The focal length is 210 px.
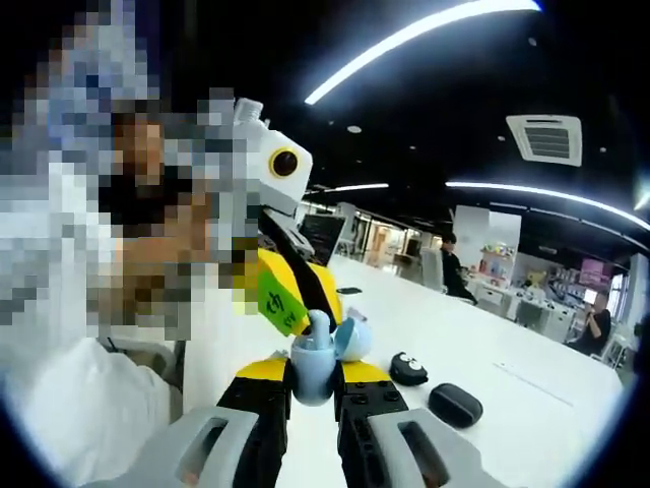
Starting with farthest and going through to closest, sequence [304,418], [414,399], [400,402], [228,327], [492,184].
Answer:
1. [492,184]
2. [228,327]
3. [414,399]
4. [304,418]
5. [400,402]

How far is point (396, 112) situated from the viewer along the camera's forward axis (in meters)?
2.211

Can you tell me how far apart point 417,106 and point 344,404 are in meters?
2.926

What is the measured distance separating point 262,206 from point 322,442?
0.780 feet

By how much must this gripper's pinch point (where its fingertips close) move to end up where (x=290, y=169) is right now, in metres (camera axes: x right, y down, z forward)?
(-0.033, -0.132, 0.047)

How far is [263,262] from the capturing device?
103 millimetres

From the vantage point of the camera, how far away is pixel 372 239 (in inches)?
213.32

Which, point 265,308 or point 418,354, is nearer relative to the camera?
point 265,308

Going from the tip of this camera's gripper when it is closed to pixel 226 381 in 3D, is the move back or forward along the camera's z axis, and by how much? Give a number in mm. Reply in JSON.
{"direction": "forward", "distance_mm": 91}

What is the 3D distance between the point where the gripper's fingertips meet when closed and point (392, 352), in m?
0.313

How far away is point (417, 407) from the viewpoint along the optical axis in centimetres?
21.9

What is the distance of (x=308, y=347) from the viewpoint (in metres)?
0.095

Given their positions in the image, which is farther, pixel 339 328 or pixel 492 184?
pixel 492 184

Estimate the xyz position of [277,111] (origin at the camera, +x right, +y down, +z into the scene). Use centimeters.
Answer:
(-61.3, -234.2, 281.8)

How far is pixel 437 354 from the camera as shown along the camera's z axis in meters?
0.377

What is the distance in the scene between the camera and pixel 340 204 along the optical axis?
552.0cm

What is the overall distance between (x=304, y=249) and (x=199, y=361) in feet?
0.734

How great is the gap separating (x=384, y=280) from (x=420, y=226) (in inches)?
190.20

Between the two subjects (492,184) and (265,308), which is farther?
(492,184)

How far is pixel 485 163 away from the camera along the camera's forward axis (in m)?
2.333

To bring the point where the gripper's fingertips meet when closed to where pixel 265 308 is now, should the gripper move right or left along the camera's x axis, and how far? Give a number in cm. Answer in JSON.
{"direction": "left", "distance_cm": 3.6}

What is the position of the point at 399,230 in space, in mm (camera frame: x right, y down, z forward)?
(2198, -720, 5322)

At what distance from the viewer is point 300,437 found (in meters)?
0.160

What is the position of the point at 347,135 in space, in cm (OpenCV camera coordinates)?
(54.2, -208.2, 321.5)

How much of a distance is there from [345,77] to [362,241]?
4208mm

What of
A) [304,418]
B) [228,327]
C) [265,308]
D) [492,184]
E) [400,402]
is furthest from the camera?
[492,184]

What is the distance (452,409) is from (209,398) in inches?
11.92
